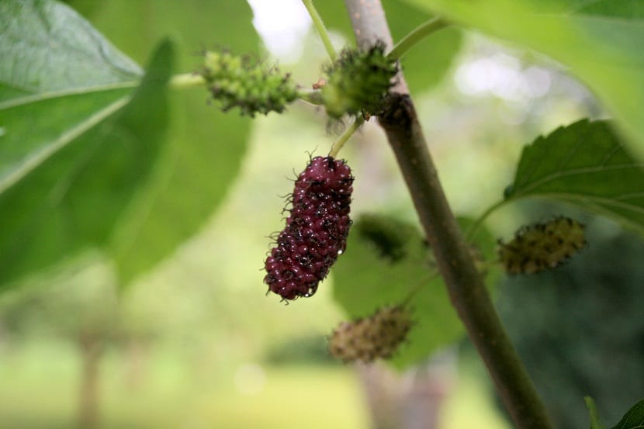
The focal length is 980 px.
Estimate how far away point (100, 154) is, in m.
0.178
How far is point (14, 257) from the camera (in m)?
0.167
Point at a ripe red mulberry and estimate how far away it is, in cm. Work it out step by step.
Pixel: (312, 230)
Edge pixels: (285, 298), (338, 160)
Size in pixels = sqrt((338 - 285)^2 + (298 - 160)^2) = 148 px
Physical size: about 2.7 cm
Distance = focal length * physical size / size in pixels = 980 * 2.7 / 148 = 17.9 cm
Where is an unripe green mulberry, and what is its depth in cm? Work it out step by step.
Pixel: (247, 84)
Edge pixels: (202, 68), (293, 100)
Size in pixels = sqrt((293 - 202)^2 + (100 - 68)^2) = 96 px
Physical size: about 1.6 cm
Distance = focal length * physical size / size in pixels = 980 * 1.6 / 96 = 16.3 cm
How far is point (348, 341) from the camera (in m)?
0.241
